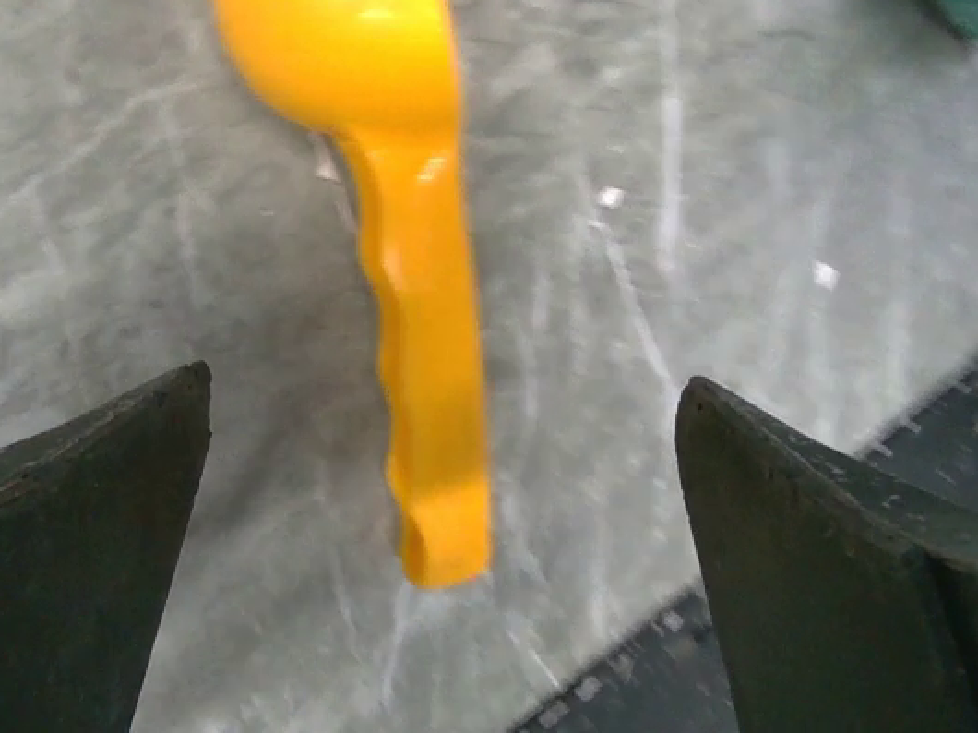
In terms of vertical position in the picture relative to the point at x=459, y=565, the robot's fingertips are further up.
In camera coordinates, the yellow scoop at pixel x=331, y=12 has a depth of 15.4 cm.
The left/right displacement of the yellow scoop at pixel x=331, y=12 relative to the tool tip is 2.2 cm to the left.
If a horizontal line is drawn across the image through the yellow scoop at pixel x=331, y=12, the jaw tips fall below it.
